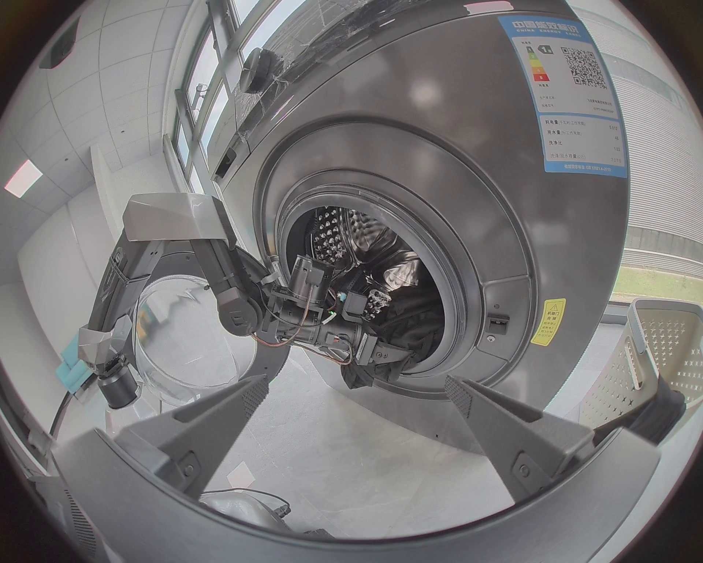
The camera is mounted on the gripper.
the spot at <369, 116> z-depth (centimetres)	12
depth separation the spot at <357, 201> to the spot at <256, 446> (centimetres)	32
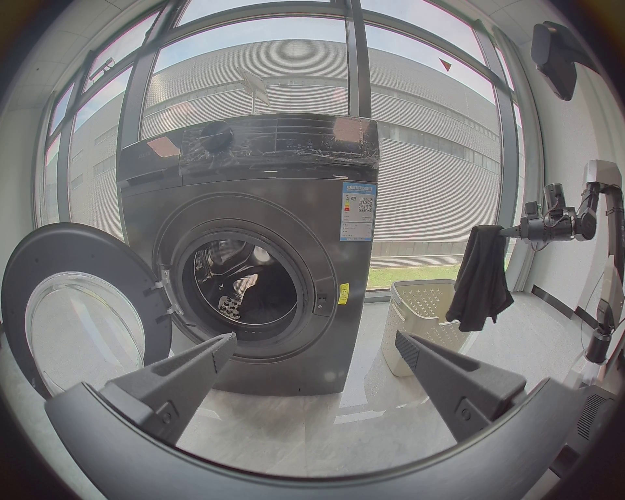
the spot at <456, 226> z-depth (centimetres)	102
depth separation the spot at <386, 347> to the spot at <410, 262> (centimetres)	43
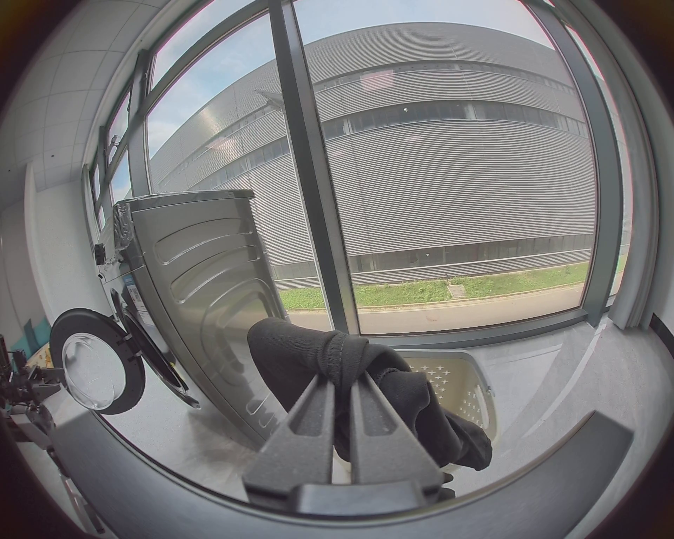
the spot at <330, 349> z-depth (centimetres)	9
